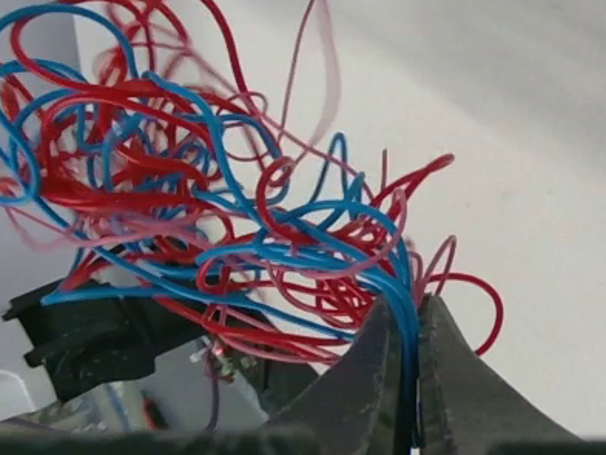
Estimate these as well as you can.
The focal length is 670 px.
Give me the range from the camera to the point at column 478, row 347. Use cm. ~32.6cm.
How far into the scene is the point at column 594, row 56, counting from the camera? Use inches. ~8.8in.
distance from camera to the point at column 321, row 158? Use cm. ~37.9cm.
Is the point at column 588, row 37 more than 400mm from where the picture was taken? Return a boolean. False
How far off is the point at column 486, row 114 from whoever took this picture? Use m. ~0.275m.
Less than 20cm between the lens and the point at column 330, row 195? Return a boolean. False
